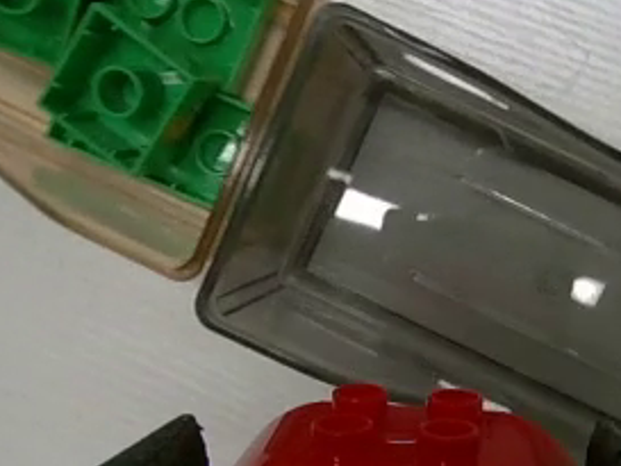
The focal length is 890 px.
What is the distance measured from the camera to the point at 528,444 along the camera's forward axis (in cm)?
13.4

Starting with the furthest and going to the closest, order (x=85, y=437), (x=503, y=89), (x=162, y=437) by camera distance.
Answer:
(x=85, y=437), (x=503, y=89), (x=162, y=437)

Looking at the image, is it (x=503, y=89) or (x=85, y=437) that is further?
(x=85, y=437)

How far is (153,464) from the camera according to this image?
12.4cm

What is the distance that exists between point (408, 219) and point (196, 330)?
0.245 feet

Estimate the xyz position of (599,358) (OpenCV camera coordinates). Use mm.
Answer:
(87, 37, 258)

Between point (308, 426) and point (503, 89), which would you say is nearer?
point (308, 426)

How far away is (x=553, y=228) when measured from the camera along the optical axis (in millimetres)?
258

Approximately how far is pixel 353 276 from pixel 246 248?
57mm

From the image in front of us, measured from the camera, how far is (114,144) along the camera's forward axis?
0.816 ft

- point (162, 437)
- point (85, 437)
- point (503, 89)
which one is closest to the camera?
point (162, 437)

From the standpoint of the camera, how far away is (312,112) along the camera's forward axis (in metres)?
0.234

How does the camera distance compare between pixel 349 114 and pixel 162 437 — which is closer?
pixel 162 437

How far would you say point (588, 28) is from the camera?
0.833 ft

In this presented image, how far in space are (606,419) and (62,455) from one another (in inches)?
6.86

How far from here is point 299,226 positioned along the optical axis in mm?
272

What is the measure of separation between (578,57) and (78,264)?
164mm

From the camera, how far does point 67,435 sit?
294 mm

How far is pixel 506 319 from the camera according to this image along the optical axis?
0.863 feet

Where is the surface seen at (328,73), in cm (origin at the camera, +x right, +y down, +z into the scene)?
(0.5, -3.9, 22.9)

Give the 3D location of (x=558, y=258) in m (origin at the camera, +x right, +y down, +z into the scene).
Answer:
(0.073, 0.007, 0.259)

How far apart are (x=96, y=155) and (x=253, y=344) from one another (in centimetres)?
7.8

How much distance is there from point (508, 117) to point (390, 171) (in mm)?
38
